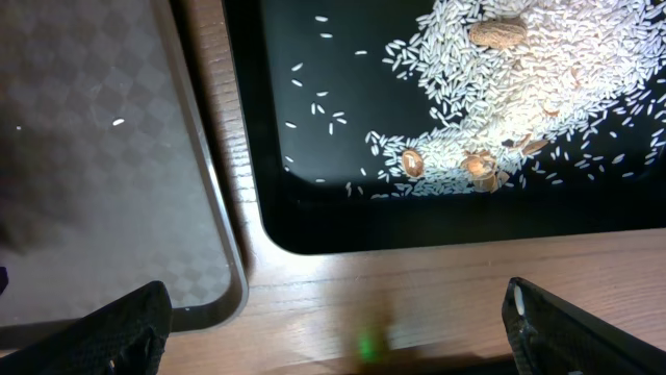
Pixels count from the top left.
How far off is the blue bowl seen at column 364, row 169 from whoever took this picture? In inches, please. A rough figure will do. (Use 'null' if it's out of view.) null
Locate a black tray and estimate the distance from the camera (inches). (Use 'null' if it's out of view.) column 343, row 203, 9 in
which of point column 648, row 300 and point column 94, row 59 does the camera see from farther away It would be point column 648, row 300.
